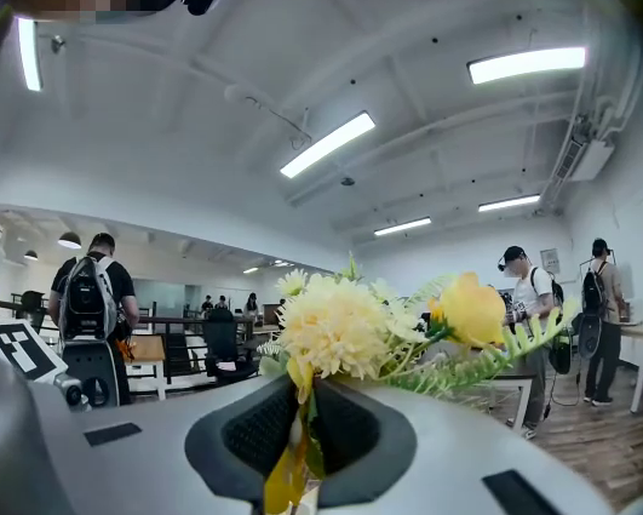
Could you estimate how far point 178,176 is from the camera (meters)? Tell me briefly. Measured from the camera, point 178,176 is 2.39 m away.
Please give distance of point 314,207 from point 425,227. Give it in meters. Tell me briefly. The real-world distance between point 314,207 and point 425,227 is approximately 3.22 m.
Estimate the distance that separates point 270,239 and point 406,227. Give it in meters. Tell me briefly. The actual distance between point 270,239 and point 406,227 is close to 3.02 m.
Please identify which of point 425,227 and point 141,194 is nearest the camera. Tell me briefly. Of point 425,227 and point 141,194, nearest the camera position is point 141,194.
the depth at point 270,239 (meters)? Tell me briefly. The camera sees point 270,239 at a depth of 3.60 m.
